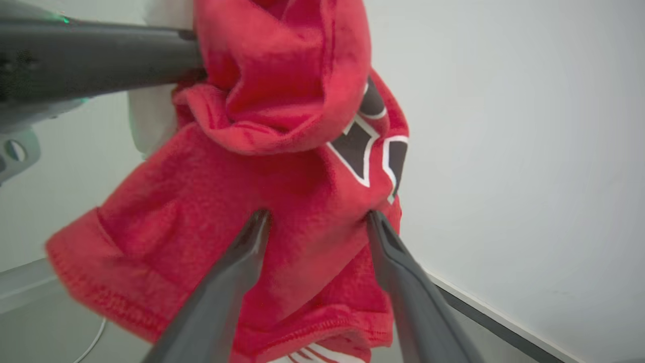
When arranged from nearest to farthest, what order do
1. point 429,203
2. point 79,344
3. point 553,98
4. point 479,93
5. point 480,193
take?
point 79,344
point 553,98
point 479,93
point 480,193
point 429,203

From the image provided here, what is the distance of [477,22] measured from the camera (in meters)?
0.506

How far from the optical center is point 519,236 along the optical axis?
22.50 inches

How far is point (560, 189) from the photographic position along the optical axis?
1.615 ft

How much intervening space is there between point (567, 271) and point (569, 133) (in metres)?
0.304

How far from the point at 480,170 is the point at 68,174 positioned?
3.104ft

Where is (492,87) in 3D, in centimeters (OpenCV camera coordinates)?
(37.2, -24.6, 52.6)

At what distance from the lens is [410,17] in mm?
596

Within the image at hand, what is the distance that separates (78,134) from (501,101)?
89.6cm

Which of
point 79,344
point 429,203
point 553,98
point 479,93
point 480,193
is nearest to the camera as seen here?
point 79,344

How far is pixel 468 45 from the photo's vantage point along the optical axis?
0.531m

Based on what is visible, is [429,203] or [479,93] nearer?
[479,93]

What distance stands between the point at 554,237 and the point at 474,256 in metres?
0.184

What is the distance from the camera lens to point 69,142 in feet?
1.611

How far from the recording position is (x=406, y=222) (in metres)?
0.777

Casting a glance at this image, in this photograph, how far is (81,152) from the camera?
51.1 centimetres

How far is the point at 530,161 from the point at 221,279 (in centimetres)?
65.9

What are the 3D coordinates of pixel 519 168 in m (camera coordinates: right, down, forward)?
(0.437, -0.071, 0.533)

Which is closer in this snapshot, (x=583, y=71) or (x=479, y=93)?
(x=583, y=71)

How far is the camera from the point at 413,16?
0.590 metres

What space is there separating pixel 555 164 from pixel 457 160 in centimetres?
19.4

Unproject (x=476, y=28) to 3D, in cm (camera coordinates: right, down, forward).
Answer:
(33.2, -37.0, 51.2)

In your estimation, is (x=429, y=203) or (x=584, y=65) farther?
(x=429, y=203)
